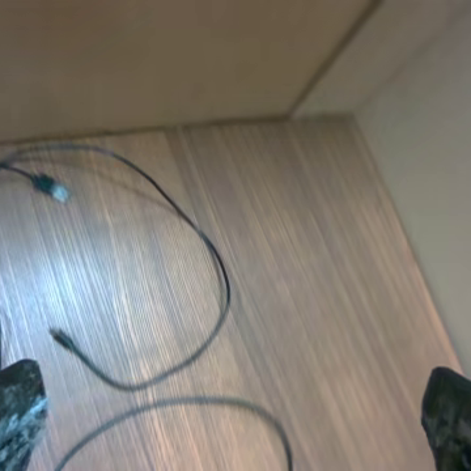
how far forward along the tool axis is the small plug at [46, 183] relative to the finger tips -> approx. 325 millimeters
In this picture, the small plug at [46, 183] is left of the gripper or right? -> left
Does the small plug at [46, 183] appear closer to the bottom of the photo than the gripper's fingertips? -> no
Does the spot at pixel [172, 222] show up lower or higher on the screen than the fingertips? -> higher
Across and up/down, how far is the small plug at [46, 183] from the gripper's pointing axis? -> 191 millimeters to the left and 64 millimeters down
